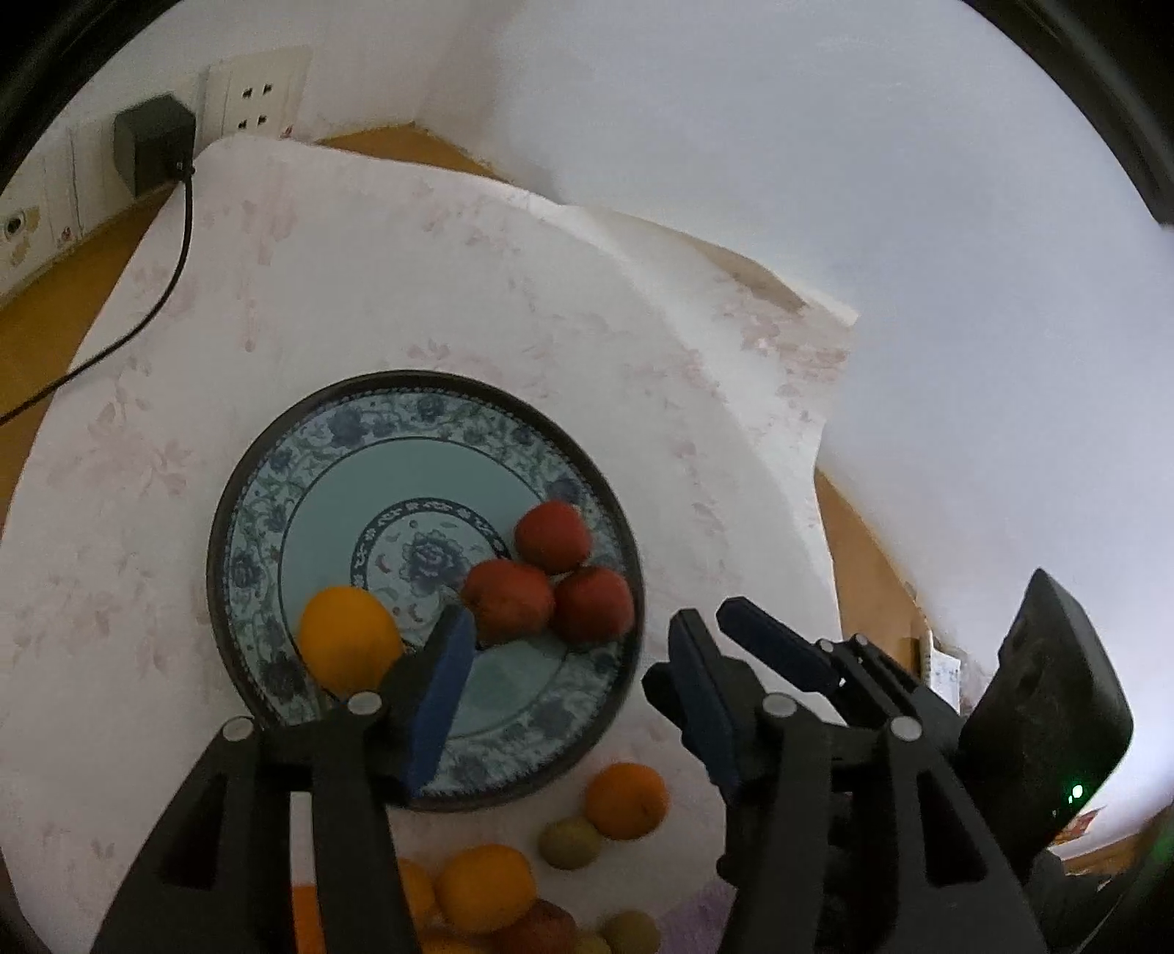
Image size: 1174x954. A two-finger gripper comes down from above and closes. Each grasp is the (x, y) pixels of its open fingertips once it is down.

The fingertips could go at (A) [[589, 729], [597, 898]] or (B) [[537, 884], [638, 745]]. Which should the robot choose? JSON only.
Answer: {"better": "B", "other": "blocked"}

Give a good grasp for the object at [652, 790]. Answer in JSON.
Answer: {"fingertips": [[527, 875], [651, 758]]}

